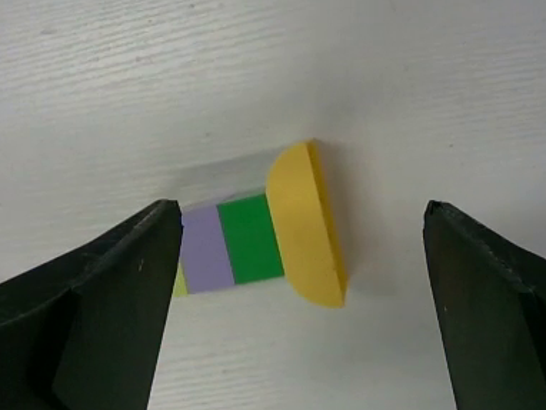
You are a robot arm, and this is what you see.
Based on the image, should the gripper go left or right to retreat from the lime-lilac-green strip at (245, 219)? right
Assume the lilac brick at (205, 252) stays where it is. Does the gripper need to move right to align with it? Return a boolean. false
